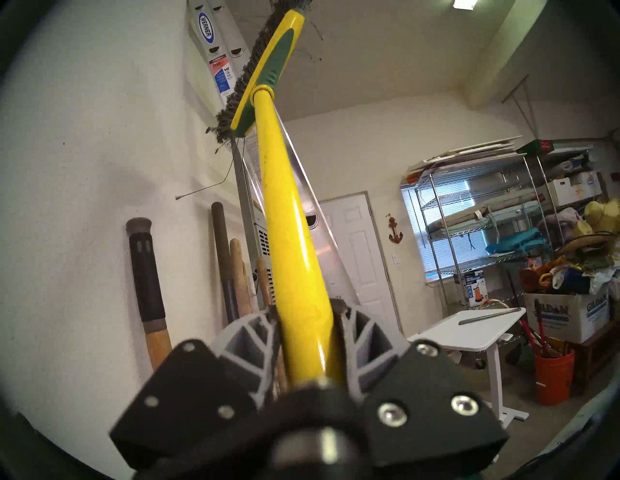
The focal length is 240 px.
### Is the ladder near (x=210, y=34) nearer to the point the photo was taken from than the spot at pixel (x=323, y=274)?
No

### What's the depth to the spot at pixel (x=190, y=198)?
60.0 cm

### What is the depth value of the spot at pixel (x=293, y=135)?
320.0 cm

